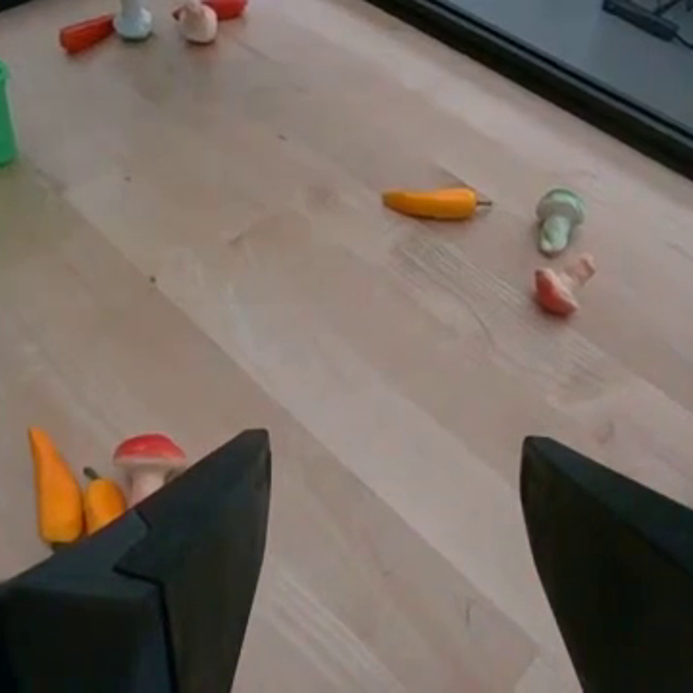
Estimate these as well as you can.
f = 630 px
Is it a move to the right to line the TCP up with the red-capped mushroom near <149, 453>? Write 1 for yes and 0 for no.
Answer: 0
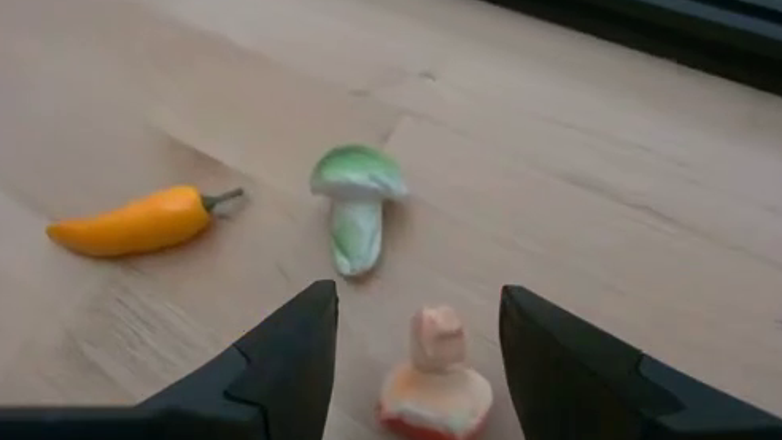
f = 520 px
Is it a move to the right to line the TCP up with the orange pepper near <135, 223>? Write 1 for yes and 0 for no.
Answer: 0
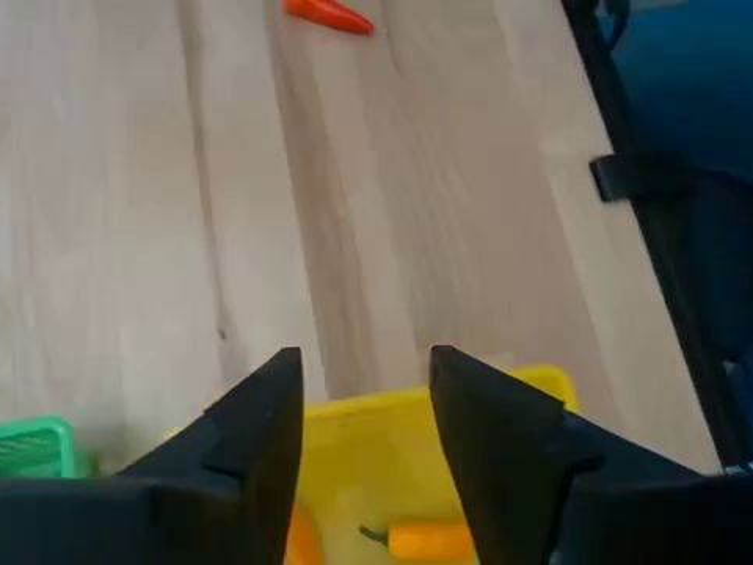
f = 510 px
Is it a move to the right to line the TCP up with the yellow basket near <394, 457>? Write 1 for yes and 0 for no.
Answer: 1
